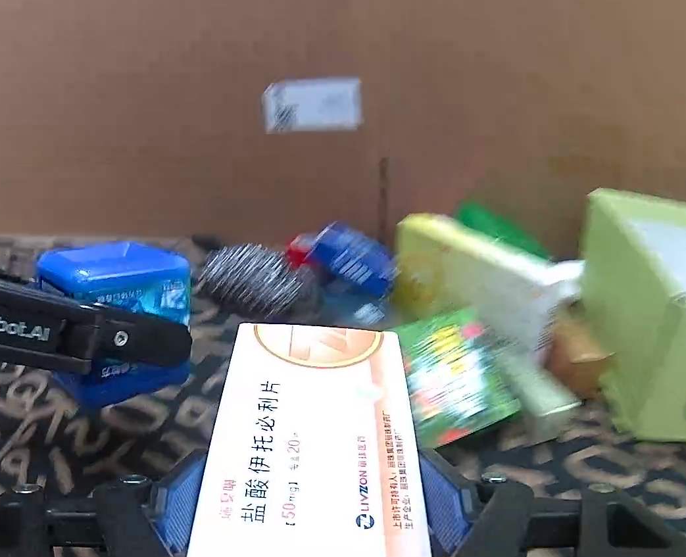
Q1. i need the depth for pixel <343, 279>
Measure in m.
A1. Around 0.350 m.

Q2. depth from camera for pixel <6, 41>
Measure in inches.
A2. Around 17.0 in.

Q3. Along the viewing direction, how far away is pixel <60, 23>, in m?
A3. 0.415 m or so.

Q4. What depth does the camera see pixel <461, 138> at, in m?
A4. 0.408 m, roughly.

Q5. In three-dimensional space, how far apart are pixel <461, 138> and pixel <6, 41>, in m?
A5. Straight line: 0.521 m.

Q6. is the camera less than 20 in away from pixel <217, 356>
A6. yep

